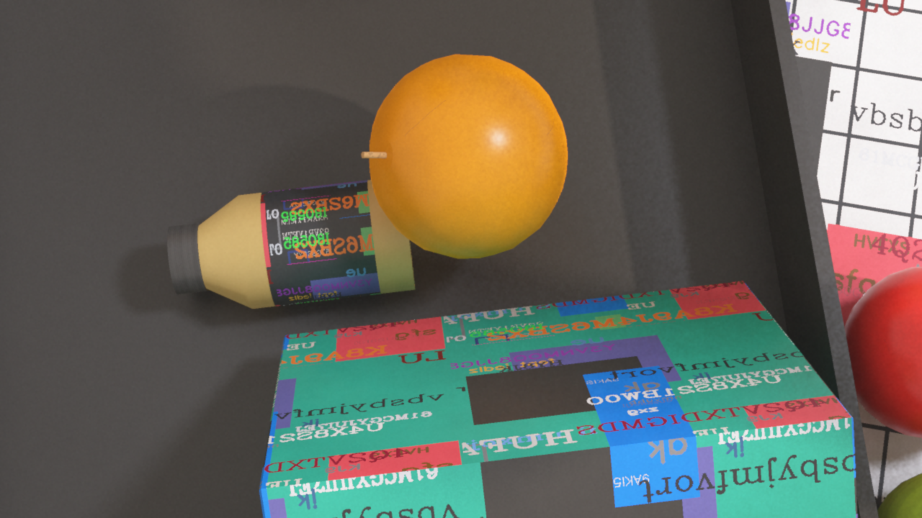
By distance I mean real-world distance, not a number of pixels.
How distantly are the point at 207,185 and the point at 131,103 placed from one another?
0.054 meters

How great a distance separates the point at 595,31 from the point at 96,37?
0.234 meters

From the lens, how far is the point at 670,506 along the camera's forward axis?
21.27 inches

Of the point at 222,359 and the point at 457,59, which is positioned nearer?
the point at 457,59

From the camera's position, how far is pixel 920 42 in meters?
0.753

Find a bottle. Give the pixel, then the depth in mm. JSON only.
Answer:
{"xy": [293, 248], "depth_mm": 677}

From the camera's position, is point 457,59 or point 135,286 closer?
point 457,59

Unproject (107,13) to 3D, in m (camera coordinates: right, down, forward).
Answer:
(-0.166, -0.116, 0.755)

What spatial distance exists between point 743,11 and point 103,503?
0.361 metres

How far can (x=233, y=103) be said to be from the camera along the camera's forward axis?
2.441 ft

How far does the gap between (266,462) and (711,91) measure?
0.997ft

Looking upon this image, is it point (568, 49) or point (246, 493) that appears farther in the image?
point (568, 49)

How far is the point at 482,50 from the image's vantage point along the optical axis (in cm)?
75.0

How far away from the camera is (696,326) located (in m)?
0.640

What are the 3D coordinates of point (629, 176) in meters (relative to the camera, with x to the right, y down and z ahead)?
(0.077, -0.038, 0.735)

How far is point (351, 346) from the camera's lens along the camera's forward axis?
663 millimetres

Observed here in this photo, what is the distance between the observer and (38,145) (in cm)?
74.0

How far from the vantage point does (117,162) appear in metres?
0.738
